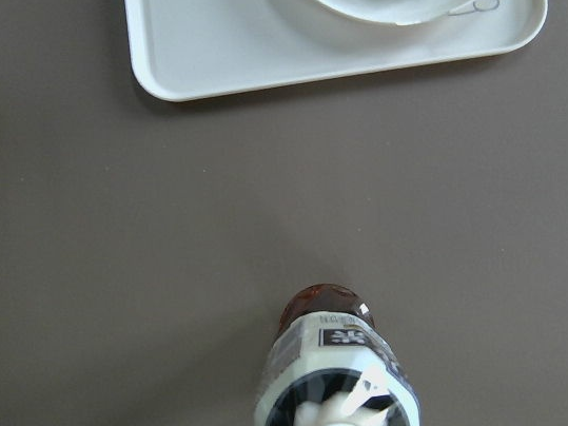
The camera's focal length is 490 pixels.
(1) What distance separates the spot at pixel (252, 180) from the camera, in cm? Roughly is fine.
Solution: 37 cm
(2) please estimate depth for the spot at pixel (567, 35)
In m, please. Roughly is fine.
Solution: 0.35 m
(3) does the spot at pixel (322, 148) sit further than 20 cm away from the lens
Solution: yes
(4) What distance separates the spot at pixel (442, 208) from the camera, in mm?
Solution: 356 mm
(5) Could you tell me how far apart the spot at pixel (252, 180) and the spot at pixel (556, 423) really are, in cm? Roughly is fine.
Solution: 28 cm
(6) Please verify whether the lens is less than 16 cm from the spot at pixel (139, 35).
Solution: no
